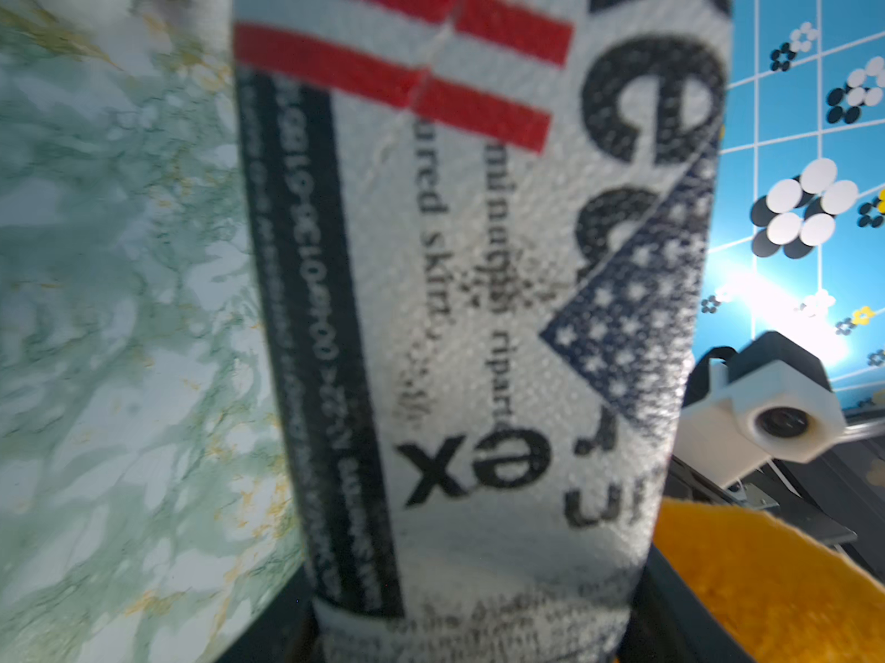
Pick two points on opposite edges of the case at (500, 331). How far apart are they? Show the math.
Actual span ~ 6.1 cm
Edges: (265, 331), (693, 331)
Apparent span = 693 - 265 = 428 px
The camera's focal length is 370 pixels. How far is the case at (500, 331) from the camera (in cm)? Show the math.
Distance from the camera = focal length * actual span / apparent span = 370 * 6.1 / 428 = 5.3 cm
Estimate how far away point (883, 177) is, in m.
0.536
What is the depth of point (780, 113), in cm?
53.2
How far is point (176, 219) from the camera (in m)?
0.376
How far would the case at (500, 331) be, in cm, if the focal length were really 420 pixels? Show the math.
Distance from the camera = focal length * actual span / apparent span = 420 * 6.1 / 428 = 6.0 cm
